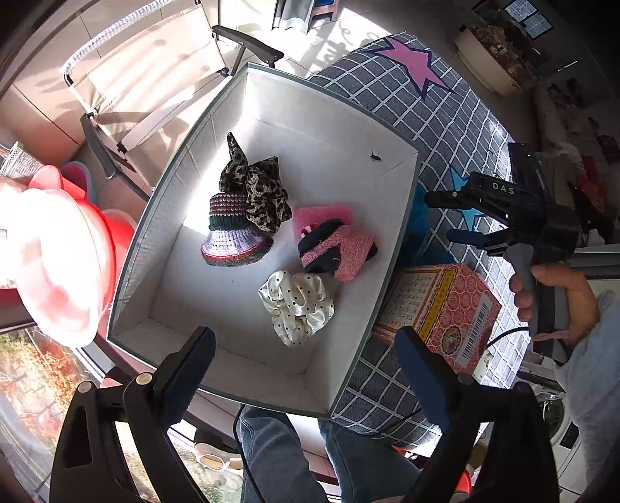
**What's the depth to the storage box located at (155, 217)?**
6.5 inches

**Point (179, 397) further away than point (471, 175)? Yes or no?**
no

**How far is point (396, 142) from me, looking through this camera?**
8.5 inches

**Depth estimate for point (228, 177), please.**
7.4 inches

